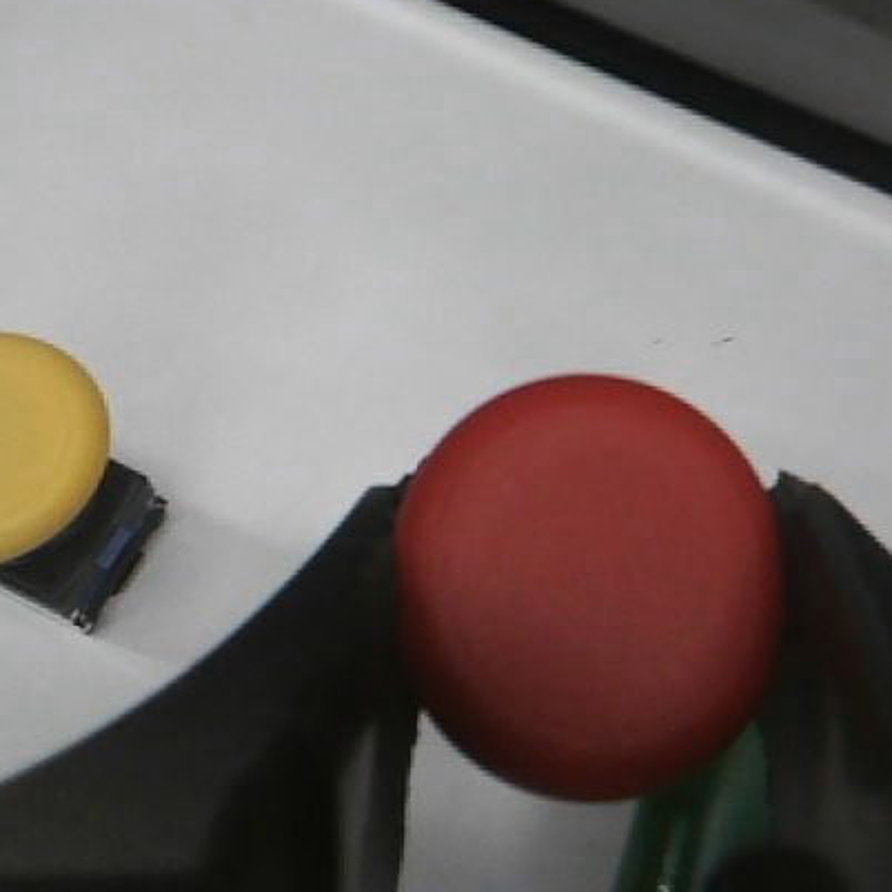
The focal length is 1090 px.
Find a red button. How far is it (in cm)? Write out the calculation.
Pixel: (593, 564)
Edges: (579, 375), (603, 798)
Apparent size = sqrt((603 - 579)**2 + (798 - 375)**2) = 424 px
Real size ~ 4.1 cm
Depth = focal length * real size / apparent size = 1090 * 4.1 / 424 = 10.5 cm
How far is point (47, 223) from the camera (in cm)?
26.7
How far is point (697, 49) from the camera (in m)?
0.316
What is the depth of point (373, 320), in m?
0.276
